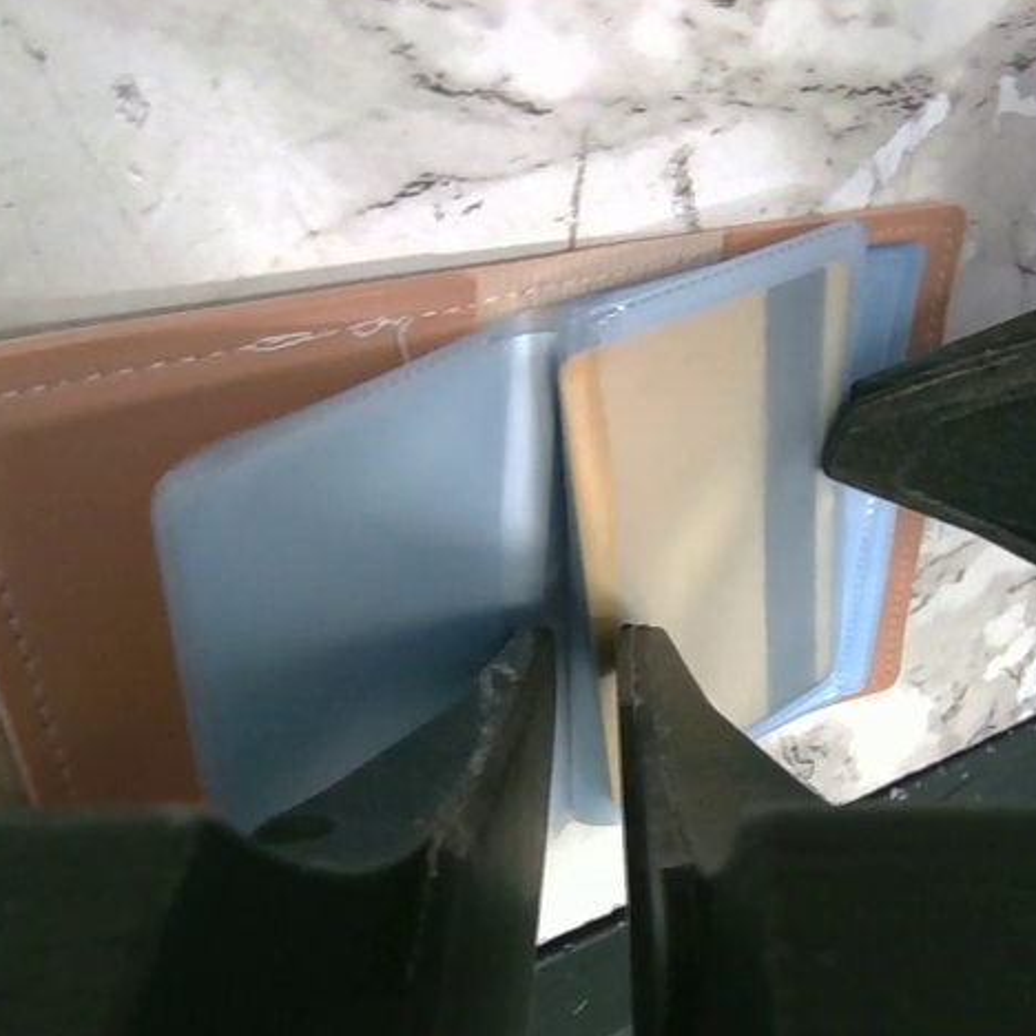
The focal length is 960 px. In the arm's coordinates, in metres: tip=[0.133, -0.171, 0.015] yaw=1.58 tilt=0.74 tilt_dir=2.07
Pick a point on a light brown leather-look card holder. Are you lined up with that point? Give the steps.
Light brown leather-look card holder: at (52, 421)
Spot straight below the gripper: (557, 615)
Gap right in the picture ~ -0.060 m
Gap up in the picture ~ 0.054 m
Picture right, in the arm's axes = (cos(yaw), sin(yaw)) = (cos(1.58), sin(1.58)) = (-0.009, 1.000)
Picture up, in the arm's axes = (-sin(yaw), cos(yaw)) = (-1.000, -0.009)
Move = gap right * picture right + gap up * picture up = -0.060 * (-0.009, 1.000) + 0.054 * (-1.000, -0.009) = (-0.053, -0.060) m
New position = tip + move = (0.133, -0.171) + (-0.053, -0.060) = (0.080, -0.231) m
Length of the move = sqrt((-0.053)**2 + (-0.060)**2) = 0.080 m
Lined up (within 0.02 m)? 0.080 >= 0.02, so no
